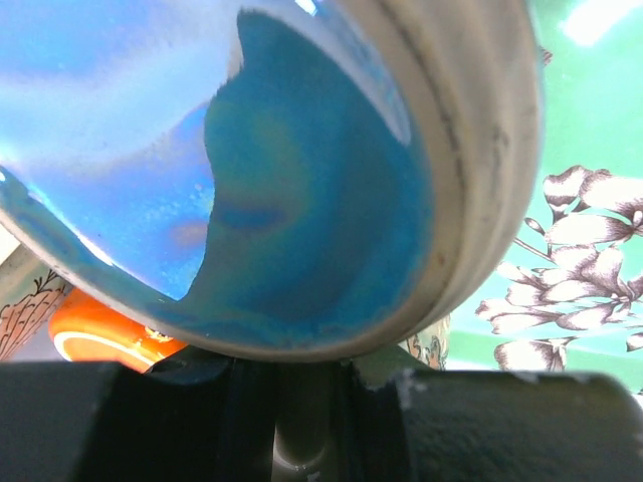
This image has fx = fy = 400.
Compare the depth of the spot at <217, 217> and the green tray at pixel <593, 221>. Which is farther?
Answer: The green tray at pixel <593, 221>.
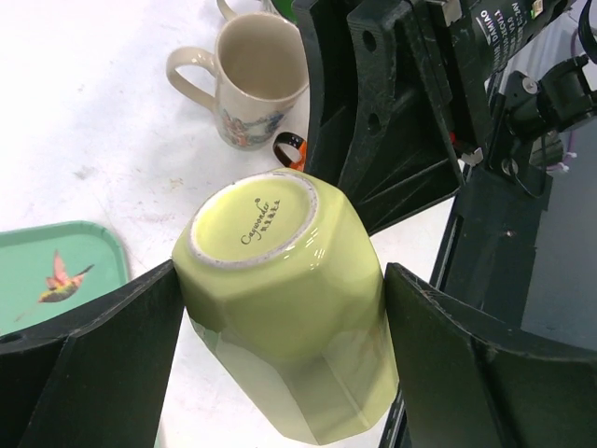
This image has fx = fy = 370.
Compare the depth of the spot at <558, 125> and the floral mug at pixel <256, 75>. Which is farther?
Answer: The spot at <558, 125>.
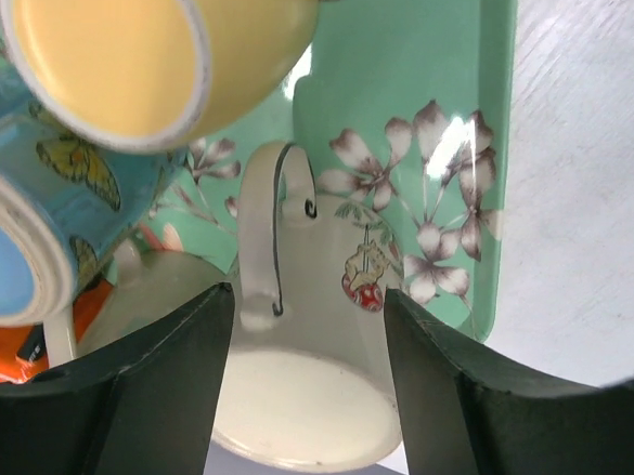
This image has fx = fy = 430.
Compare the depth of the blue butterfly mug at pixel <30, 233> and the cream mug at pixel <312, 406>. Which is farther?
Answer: The cream mug.
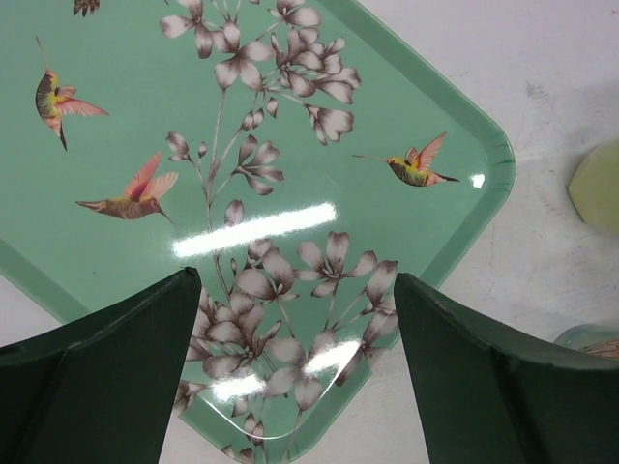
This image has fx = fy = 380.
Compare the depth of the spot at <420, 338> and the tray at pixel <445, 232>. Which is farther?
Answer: The tray at pixel <445, 232>.
